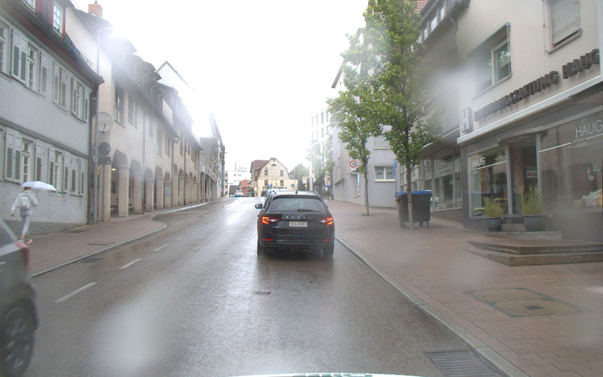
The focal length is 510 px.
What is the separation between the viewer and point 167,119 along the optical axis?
42.8 m

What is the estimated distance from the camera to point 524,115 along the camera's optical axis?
45.6 ft

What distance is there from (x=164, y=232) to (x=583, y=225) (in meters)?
14.2

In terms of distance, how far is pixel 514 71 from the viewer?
1457 centimetres

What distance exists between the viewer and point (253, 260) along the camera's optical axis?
10892 millimetres

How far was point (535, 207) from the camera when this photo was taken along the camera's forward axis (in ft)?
41.9

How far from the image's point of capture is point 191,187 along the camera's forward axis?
5626 centimetres

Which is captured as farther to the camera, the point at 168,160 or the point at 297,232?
the point at 168,160

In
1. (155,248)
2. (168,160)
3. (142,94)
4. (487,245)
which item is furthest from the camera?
(168,160)

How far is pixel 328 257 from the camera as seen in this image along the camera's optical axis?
10.7 meters

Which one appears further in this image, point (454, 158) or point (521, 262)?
point (454, 158)

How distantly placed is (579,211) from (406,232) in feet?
19.4

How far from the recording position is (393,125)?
18.5 m

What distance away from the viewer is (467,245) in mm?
12840

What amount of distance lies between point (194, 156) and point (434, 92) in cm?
4040

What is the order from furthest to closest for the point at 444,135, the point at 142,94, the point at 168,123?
1. the point at 168,123
2. the point at 142,94
3. the point at 444,135

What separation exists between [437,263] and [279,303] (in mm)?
3318

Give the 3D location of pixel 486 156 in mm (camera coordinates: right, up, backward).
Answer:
(6851, 1035, -19253)

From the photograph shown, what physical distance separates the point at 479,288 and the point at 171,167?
3700 centimetres

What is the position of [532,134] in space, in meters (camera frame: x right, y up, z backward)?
(6.08, 1.31, -13.67)

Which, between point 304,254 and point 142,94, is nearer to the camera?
point 304,254

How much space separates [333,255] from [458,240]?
4306 mm

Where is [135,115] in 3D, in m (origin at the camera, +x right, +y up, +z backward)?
(-9.98, 3.89, -29.59)
